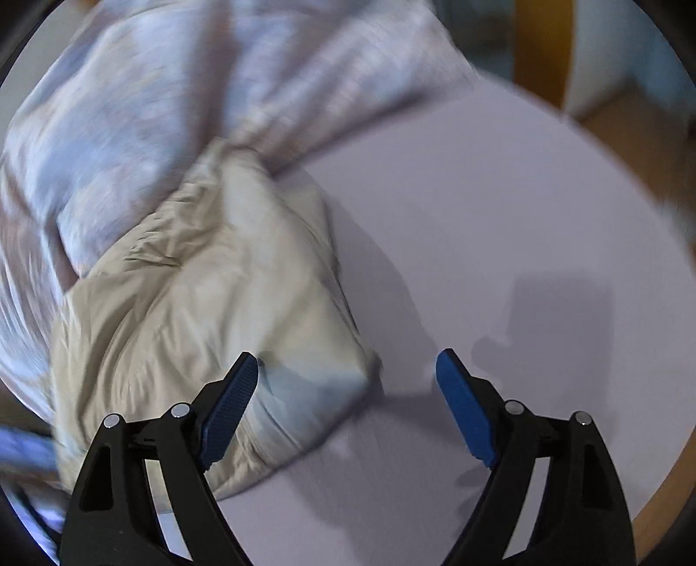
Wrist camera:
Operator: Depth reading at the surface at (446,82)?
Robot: Its depth is about 22.6 cm.
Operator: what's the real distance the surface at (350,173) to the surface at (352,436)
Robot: Roughly 21.3 cm in a straight line.
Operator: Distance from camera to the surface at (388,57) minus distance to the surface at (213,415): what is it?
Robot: Roughly 12.4 cm farther from the camera.
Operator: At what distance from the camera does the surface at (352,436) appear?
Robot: It's about 14.9 cm away.
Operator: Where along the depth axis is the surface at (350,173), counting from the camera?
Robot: The depth is 23.3 cm.
